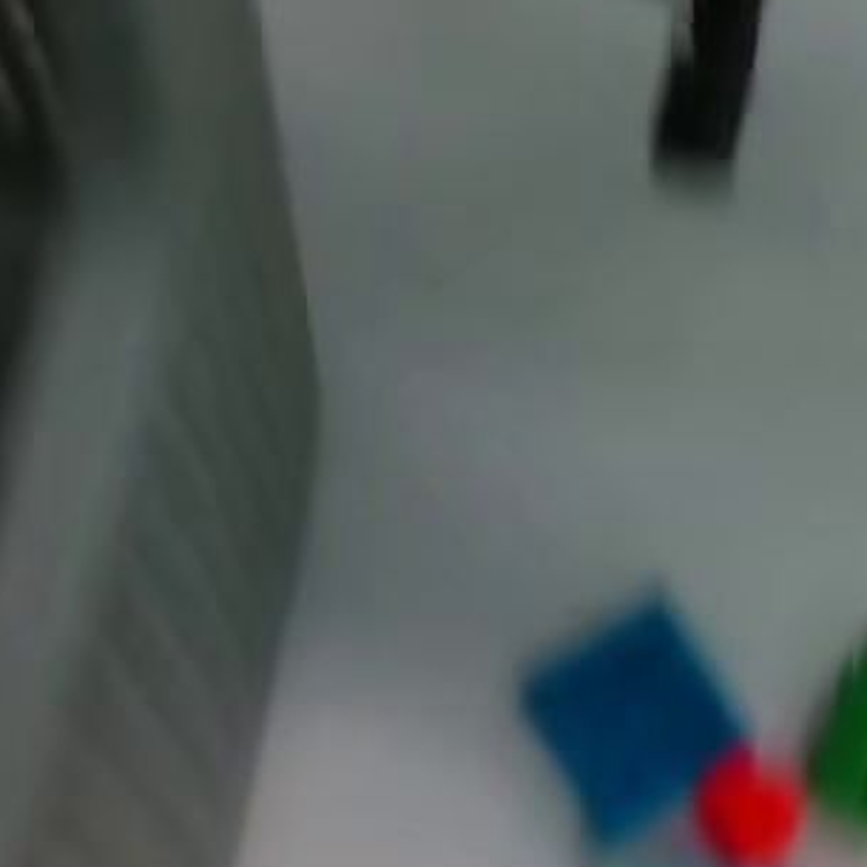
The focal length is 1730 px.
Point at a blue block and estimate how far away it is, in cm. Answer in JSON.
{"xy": [623, 706], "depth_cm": 30.8}
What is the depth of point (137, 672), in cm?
20.2
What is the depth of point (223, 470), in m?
0.230
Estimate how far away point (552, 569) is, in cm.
32.8
